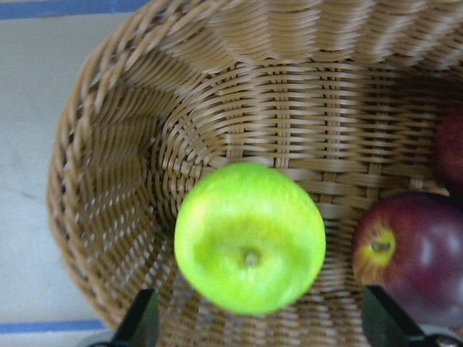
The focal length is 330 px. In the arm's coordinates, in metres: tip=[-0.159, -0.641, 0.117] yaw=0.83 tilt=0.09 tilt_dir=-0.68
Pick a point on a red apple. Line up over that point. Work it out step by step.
Red apple: pixel (449, 136)
Spot straight below the gripper: (249, 233)
Gap right in the picture ≈ 0.115 m
Gap up in the picture ≈ 0.071 m
Picture right, in the arm's axes = (cos(yaw), sin(yaw)) = (cos(0.83), sin(0.83)) = (0.675, 0.738)
Picture up, in the arm's axes = (-sin(yaw), cos(yaw)) = (-0.738, 0.675)
Move = gap right × picture right + gap up × picture up = 0.115 × (0.675, 0.738) + 0.071 × (-0.738, 0.675) = (0.025, 0.133) m
New position = tip + move = (-0.159, -0.641) + (0.025, 0.133) = (-0.134, -0.508) m
Length of the move = √(0.025² + 0.133²) = 0.135 m
Lined up to begin with (within 0.02 m)? 0.135 ≥ 0.02, so no
